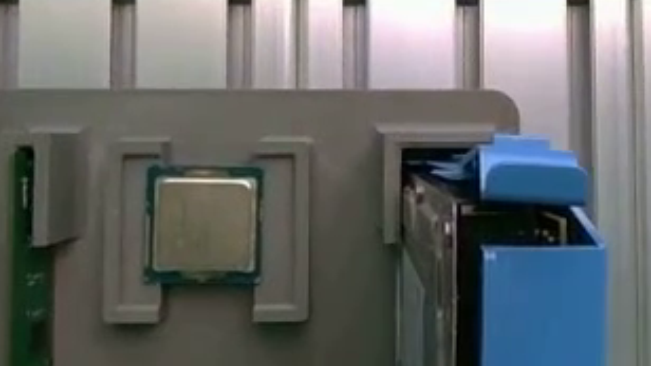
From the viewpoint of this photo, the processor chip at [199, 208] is 265mm away.
